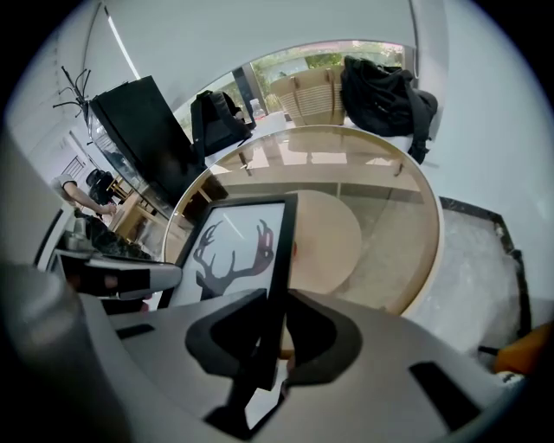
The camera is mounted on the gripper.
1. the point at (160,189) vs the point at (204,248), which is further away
The point at (160,189)
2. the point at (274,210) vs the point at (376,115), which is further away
The point at (376,115)
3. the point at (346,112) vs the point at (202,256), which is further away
The point at (346,112)
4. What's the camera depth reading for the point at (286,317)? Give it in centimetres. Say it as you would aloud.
Ten centimetres
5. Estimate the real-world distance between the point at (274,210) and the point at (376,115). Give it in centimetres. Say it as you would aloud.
Fifty-four centimetres
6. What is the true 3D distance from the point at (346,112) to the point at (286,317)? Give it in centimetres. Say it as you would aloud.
Seventy centimetres
